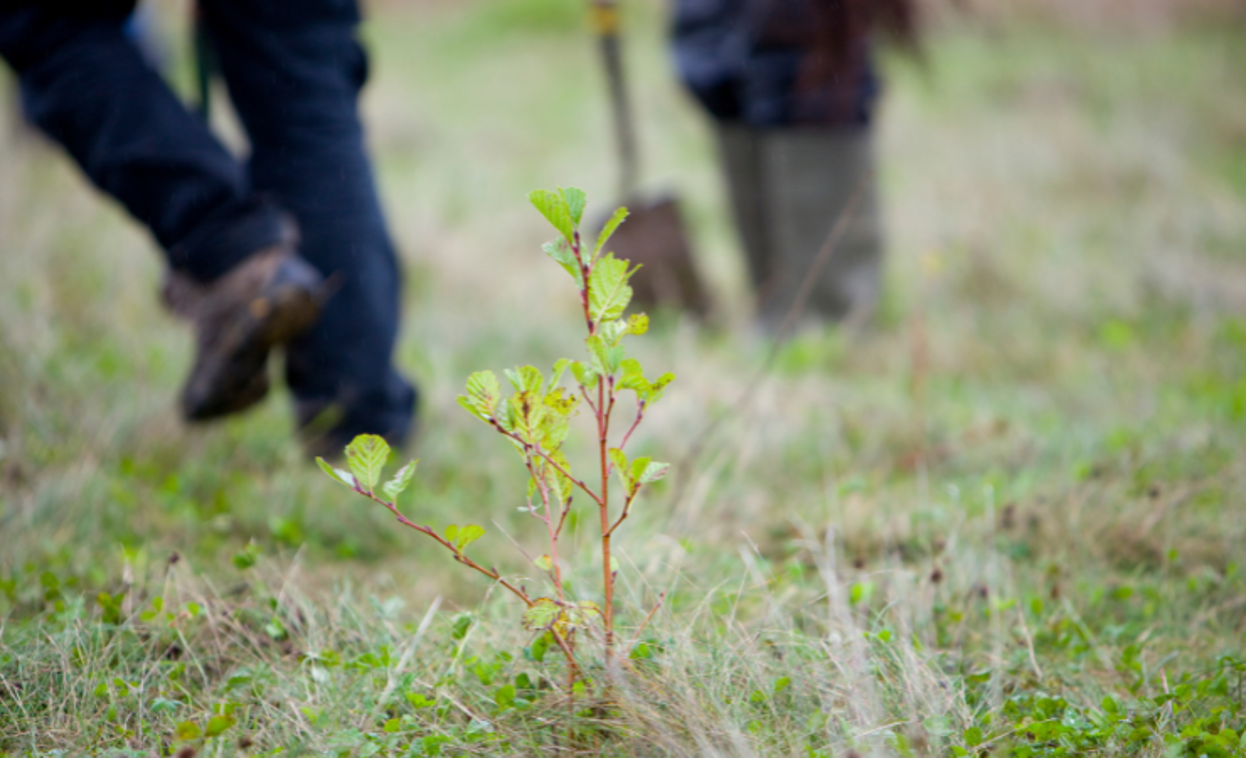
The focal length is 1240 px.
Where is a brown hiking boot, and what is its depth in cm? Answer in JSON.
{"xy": [243, 327], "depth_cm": 142.3}
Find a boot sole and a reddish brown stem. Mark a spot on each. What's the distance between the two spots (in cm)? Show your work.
Boot sole: pixel (248, 354), depth: about 143.9 cm
Reddish brown stem: pixel (605, 506), depth: about 97.7 cm
Offset in the image plane: about 44.0 cm
Depth offset = 143.9 - 97.7 = 46.2 cm
Distance = sqrt(offset in the image plane^2 + depth offset^2) = sqrt(44.0^2 + 46.2^2) = 63.8 cm
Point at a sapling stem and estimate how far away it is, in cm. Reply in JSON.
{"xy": [546, 437], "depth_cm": 95.5}
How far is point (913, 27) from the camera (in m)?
2.008
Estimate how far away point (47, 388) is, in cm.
164.9
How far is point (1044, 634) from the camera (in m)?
1.171
